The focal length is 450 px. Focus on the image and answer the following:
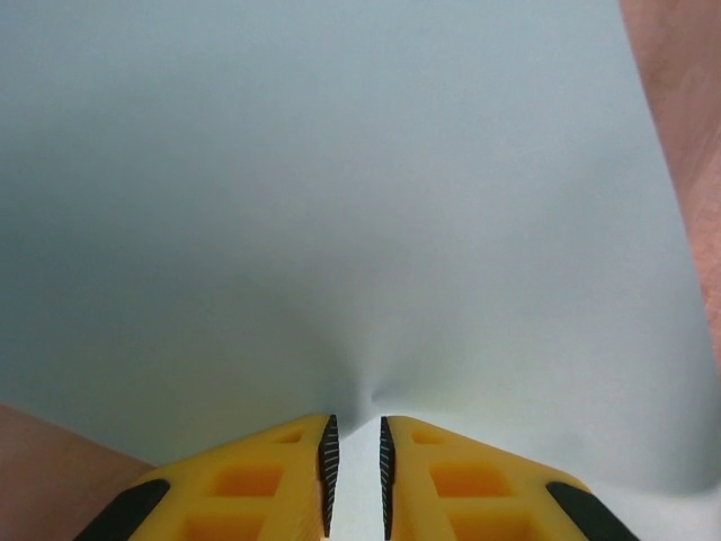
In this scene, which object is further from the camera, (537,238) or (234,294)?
(537,238)

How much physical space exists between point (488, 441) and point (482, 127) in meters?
0.096

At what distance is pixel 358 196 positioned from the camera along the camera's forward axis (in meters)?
0.079

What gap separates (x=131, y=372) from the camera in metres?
0.065

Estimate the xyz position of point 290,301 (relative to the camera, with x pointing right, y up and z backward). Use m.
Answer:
(-0.011, -0.005, -0.078)

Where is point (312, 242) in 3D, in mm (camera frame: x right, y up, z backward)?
(-7, 5, -77)

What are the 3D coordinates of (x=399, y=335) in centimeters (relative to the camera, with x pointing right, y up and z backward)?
(1.0, -1.3, -9.7)

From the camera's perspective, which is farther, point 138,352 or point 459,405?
point 459,405

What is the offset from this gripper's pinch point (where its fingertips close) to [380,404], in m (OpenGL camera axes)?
(0.005, 0.005, -0.007)

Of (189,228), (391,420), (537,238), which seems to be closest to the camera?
(189,228)

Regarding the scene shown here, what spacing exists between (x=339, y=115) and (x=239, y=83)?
0.057ft

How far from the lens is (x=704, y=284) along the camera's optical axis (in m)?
0.236

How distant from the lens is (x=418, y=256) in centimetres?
9.3

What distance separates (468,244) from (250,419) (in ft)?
0.197

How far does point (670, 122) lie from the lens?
0.495 ft

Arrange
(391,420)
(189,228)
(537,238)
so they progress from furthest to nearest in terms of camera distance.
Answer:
1. (537,238)
2. (391,420)
3. (189,228)

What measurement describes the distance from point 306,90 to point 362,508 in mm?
96

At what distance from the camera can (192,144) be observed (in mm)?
61

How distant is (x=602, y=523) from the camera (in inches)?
2.15

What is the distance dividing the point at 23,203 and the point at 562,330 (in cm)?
14.6

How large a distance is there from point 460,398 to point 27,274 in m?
0.101

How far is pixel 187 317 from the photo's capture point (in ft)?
0.223

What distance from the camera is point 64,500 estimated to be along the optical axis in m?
0.065

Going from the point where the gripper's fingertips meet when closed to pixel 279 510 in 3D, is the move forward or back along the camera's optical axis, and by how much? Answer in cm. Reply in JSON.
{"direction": "back", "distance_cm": 3.6}

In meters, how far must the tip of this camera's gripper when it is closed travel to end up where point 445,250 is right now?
0.044

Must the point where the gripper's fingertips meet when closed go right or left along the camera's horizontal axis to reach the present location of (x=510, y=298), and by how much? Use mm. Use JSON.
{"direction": "right", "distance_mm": 42}

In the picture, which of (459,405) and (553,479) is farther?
(459,405)
